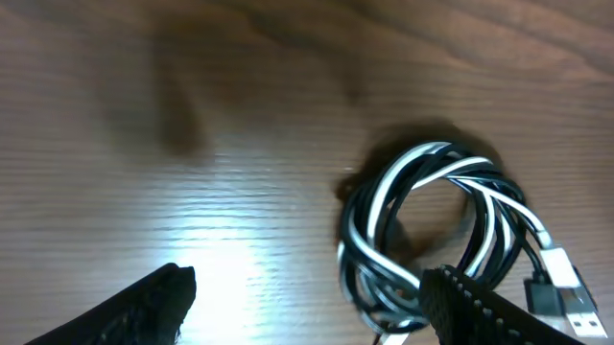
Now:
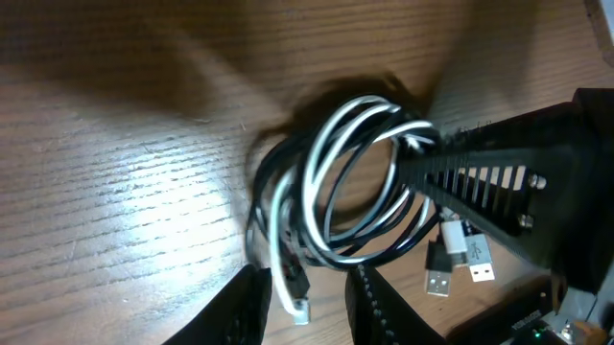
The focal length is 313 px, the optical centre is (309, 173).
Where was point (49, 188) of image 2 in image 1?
hidden
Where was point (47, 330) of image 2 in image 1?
out of view
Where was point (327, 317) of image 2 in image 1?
out of view
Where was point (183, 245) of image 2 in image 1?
out of view
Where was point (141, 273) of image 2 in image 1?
out of view
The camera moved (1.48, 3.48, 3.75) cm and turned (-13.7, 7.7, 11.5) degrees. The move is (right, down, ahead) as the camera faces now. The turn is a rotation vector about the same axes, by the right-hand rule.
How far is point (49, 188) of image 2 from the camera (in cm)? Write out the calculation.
Same point in image 1: hidden, so can't triangulate
Estimated depth ≈ 11.4 cm
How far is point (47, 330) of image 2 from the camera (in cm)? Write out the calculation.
Same point in image 1: out of view, so can't triangulate
Estimated depth ≈ 13.7 cm
